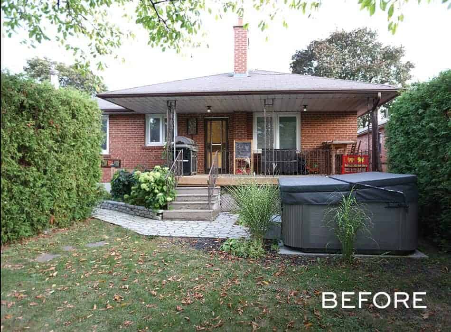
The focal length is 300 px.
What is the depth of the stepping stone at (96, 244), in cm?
455.5
